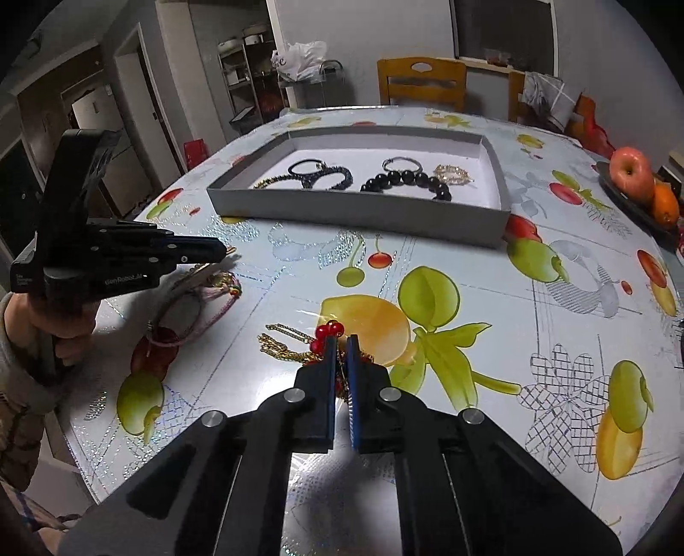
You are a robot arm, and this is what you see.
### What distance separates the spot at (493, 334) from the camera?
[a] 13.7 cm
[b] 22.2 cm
a

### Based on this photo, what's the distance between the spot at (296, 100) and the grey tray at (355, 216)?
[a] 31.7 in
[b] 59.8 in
b

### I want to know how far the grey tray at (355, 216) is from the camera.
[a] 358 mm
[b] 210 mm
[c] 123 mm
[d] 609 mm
b

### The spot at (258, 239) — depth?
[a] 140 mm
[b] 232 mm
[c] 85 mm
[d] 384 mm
b

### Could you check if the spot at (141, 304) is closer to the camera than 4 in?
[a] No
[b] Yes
a

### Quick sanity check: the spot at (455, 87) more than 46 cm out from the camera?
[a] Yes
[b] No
a

